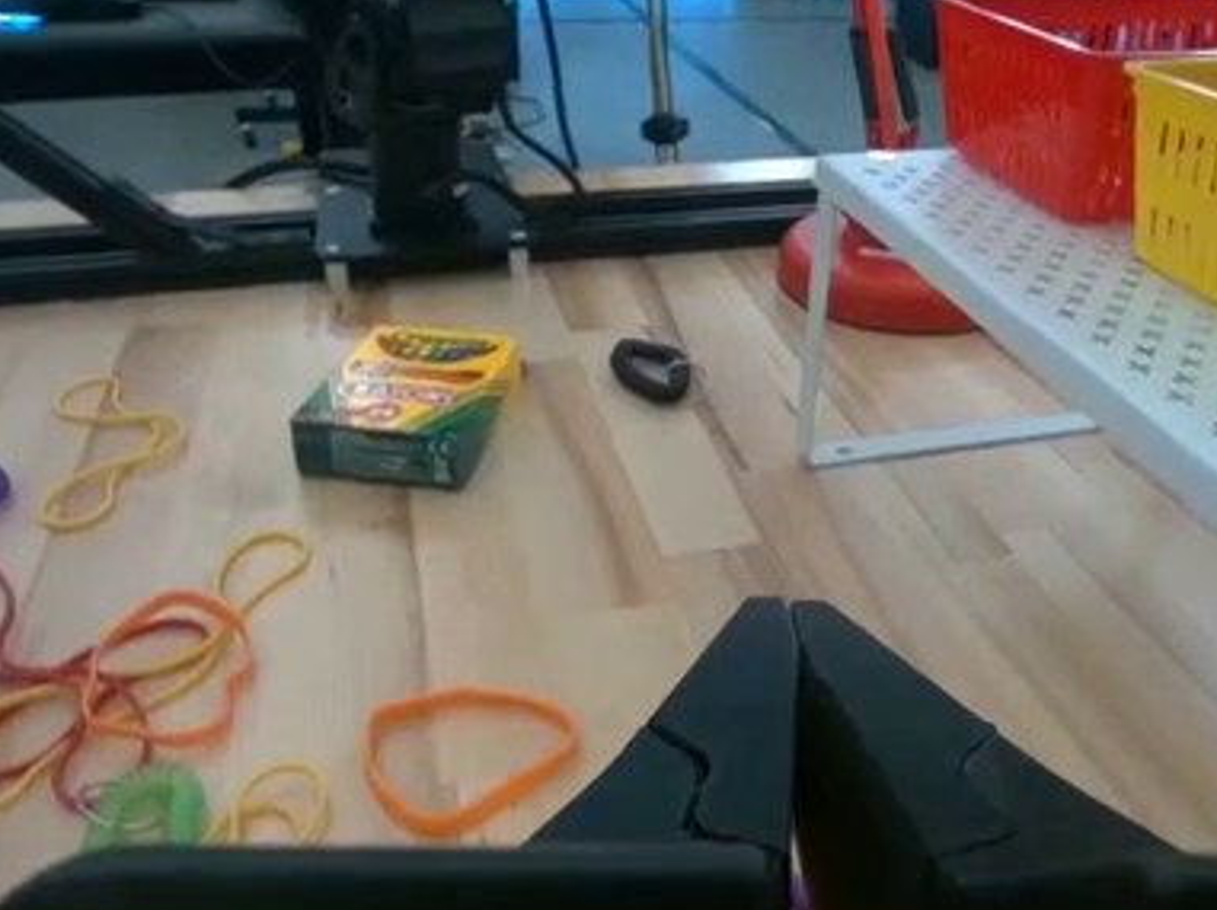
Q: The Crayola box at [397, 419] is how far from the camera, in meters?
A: 0.438
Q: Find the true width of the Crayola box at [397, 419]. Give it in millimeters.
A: 81
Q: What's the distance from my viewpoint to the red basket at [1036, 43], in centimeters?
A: 32.5
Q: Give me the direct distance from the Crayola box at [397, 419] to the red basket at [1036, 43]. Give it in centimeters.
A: 28.5
